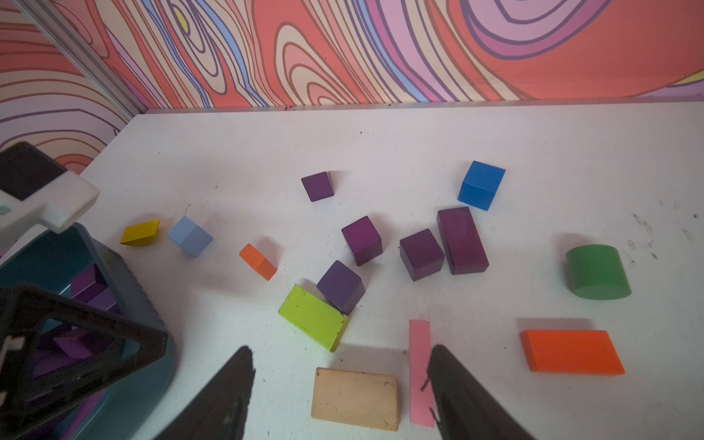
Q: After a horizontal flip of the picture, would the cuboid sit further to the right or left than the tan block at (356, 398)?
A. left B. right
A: A
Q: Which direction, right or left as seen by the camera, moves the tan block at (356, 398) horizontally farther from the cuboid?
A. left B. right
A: A
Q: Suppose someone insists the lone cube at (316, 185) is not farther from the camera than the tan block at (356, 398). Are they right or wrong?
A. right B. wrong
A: B
